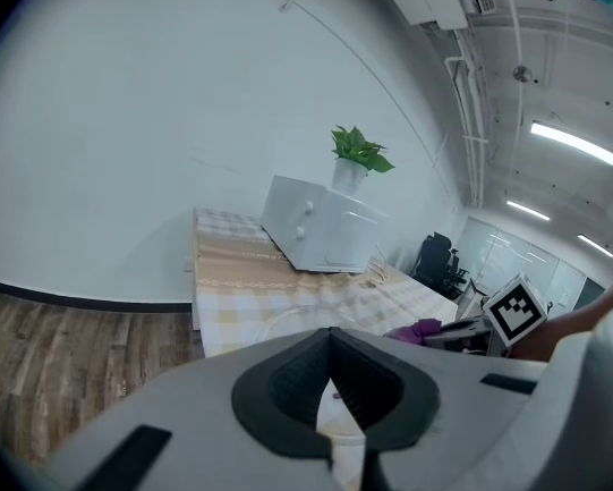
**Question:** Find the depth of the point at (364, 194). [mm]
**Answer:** 1536 mm, roughly.

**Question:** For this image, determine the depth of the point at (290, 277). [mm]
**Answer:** Somewhere near 461 mm.

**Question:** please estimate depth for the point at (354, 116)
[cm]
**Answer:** 110.4 cm or so.

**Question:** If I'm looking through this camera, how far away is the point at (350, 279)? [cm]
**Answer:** I'd estimate 51.8 cm.

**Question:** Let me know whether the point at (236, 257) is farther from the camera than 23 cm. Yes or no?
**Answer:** yes

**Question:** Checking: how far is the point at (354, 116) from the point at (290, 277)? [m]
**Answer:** Somewhere around 1.325 m.

